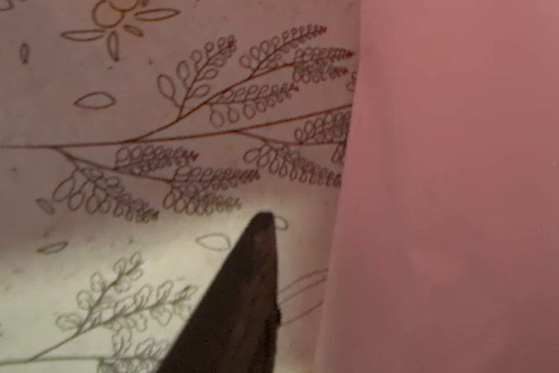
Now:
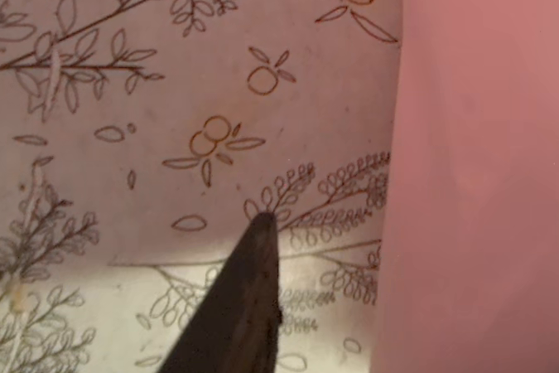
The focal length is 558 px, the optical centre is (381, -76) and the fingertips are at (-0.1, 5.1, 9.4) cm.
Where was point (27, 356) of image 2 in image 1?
out of view
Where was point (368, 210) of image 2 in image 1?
[294, 85]
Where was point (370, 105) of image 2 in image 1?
out of view
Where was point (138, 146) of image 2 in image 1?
[31, 16]
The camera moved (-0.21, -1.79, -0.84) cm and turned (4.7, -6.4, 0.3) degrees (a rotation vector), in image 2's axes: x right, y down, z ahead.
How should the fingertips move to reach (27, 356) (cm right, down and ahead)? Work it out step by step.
Match in image 1: out of view, so can't triangulate
Estimated depth ~ 10.9 cm
Right of the camera ~ -6.9 cm
Down from the camera ~ 7.9 cm
From the fingertips = (right, down, depth) - fingertips = (-6.9, 7.9, 10.9) - (-0.1, 5.1, 9.4) = (-6.8, 2.8, 1.5) cm
Between the fingers? no
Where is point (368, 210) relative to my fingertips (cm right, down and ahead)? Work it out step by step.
Match in image 1: (294, 85)
Lens distortion: small, but non-square pixels can throw off triangulation
Estimated depth ~ 12.2 cm
Right of the camera ~ -0.3 cm
Down from the camera ~ 5.8 cm
From the fingertips = (right, down, depth) - fingertips = (-0.3, 5.8, 12.2) - (-0.1, 5.1, 9.4) = (-0.2, 0.7, 2.8) cm
Between the fingers? no
